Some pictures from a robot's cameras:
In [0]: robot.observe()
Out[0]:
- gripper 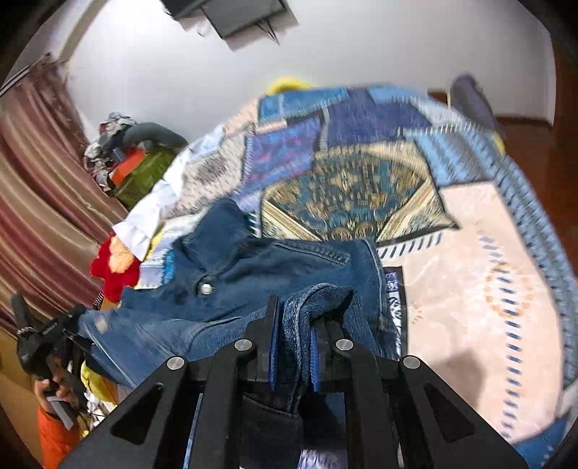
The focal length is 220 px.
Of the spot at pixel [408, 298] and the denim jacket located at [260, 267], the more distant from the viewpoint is the denim jacket located at [260, 267].
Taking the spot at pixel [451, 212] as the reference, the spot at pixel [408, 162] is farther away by 2 inches.
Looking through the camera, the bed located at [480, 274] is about 6 inches away.
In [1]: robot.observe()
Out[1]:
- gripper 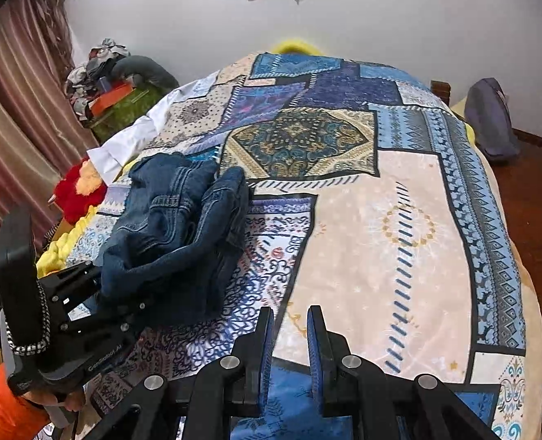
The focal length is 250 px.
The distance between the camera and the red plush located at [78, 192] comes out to 24 inches.
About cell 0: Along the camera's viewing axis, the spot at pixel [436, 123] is 11 inches out.
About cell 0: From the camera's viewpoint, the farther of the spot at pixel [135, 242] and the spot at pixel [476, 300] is the spot at pixel [135, 242].
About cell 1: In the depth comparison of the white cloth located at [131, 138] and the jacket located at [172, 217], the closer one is the jacket.
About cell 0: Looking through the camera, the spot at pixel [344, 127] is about 15 inches away.
